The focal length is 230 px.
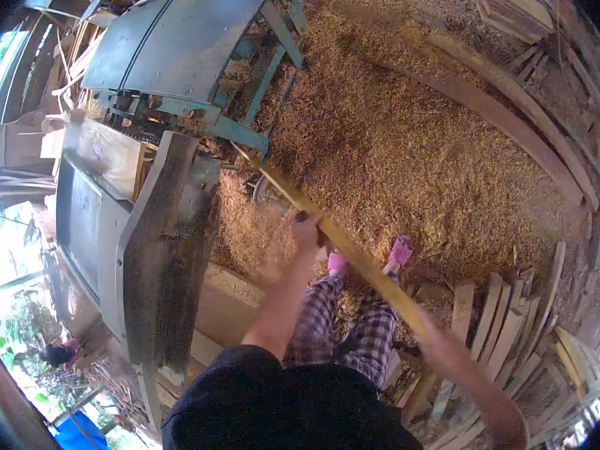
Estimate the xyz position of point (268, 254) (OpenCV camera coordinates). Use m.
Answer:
(-0.179, 0.168, 1.295)

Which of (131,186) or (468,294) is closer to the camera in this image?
(131,186)

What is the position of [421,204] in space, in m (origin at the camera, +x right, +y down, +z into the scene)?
(0.598, -0.104, 1.027)

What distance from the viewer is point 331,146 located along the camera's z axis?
42.31 inches

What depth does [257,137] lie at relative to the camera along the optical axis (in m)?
1.047

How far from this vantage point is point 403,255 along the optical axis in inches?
40.98

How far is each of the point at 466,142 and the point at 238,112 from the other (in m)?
1.123

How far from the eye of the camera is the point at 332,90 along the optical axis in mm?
1029

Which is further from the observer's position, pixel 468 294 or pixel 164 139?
pixel 468 294

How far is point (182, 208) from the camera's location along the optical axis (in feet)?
1.376

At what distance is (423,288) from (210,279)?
1203mm

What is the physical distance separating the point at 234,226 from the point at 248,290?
37.9 cm

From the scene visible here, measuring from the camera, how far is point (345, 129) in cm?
105.7

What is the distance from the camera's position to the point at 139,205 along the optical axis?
0.320 m

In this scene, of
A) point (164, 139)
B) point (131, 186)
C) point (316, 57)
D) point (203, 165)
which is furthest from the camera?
point (316, 57)

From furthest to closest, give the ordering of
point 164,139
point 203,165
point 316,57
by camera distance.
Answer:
point 316,57 > point 203,165 > point 164,139

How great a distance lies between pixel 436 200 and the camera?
1.007m

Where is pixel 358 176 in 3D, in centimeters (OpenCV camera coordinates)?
(27.9, -23.1, 107.2)

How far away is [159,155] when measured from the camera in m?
0.322

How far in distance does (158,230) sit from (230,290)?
989 mm

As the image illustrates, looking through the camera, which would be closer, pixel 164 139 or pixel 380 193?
pixel 164 139

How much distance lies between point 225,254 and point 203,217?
0.906 m

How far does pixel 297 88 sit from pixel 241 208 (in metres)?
0.710
